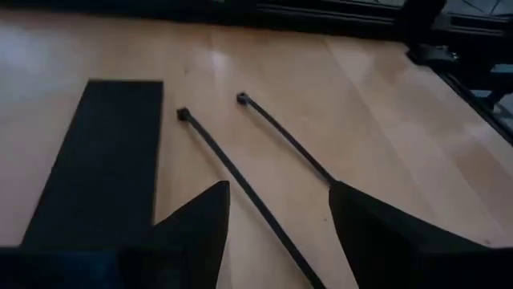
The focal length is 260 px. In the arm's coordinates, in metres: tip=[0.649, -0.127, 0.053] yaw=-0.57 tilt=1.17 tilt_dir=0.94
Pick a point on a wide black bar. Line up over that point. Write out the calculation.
Wide black bar: pixel (93, 213)
Spot straight below the gripper: (267, 235)
Error right in the image ≈ -0.084 m
Error up in the image ≈ -0.002 m
Image right, in the arm's axes = (cos(yaw), sin(yaw)) = (cos(-0.57), sin(-0.57)) = (0.842, -0.540)
Image up, in the arm's axes = (-sin(yaw), cos(yaw)) = (0.540, 0.842)
Move = error right * image right + error up * image up = -0.084 * (0.842, -0.540) + (-0.002) * (0.540, 0.842) = (-0.072, 0.044) m
New position = tip + move = (0.649, -0.127) + (-0.072, 0.044) = (0.577, -0.083) m
Length of the move = sqrt((-0.072)^2 + 0.044^2) = 0.084 m
Lined up already (within 0.02 m)? 0.084 >= 0.02, so no
